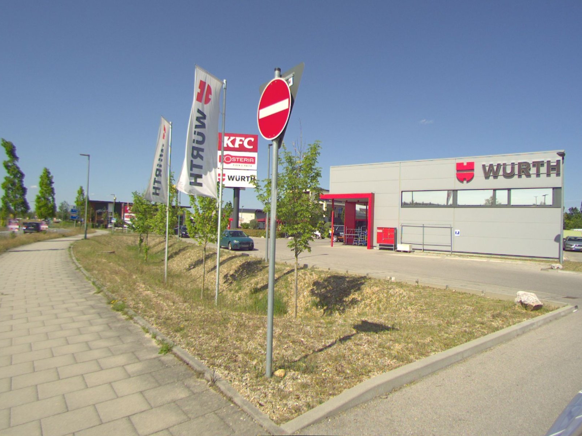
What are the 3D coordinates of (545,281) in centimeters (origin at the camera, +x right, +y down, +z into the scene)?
(927, 224, 1295)

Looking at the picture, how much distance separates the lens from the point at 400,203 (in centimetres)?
2751

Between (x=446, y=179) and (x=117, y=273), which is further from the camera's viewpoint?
(x=446, y=179)

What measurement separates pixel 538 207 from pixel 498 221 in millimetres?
2360

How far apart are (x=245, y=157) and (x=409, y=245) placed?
51.8 meters

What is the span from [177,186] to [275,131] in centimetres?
904

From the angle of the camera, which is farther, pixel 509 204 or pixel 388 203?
pixel 388 203

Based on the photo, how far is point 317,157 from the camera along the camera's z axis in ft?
34.9

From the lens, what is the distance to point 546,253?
22.1 meters

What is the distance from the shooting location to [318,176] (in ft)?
32.4

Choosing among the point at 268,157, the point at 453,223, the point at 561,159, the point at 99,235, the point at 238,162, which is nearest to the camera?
the point at 268,157

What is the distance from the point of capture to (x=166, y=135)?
59.5 feet

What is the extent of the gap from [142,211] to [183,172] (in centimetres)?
1834

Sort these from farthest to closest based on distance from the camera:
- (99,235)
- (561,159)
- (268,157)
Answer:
1. (99,235)
2. (561,159)
3. (268,157)

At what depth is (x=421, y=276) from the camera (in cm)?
1398

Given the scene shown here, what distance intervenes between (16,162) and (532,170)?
36.0 m

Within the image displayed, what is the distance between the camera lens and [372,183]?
94.7ft

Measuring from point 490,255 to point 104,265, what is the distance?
22.9m

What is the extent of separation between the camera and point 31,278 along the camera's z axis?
9204 mm

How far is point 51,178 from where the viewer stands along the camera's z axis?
37161mm

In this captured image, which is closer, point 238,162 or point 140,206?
point 140,206

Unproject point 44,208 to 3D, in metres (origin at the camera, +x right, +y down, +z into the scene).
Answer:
(-24.51, -0.91, 36.57)

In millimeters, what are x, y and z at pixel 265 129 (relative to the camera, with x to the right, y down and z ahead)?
(-276, -921, 3892)
